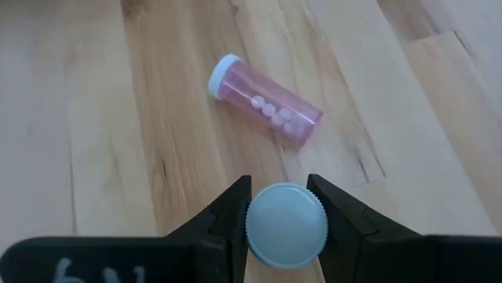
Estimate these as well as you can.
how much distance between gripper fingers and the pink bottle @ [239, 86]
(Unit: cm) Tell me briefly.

The pink bottle @ [239, 86] sits 6.2 cm from the gripper's fingertips.

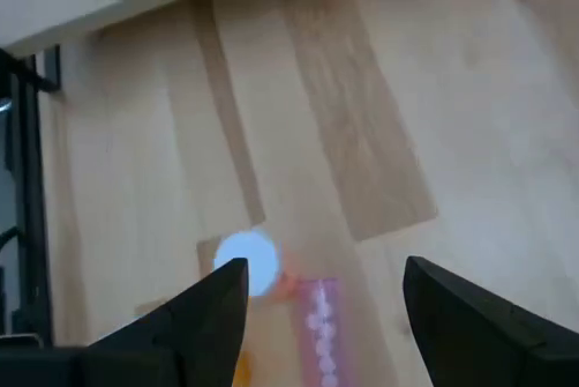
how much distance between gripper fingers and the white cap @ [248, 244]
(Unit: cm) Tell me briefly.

The white cap @ [248, 244] sits 4.7 cm from the gripper's fingertips.

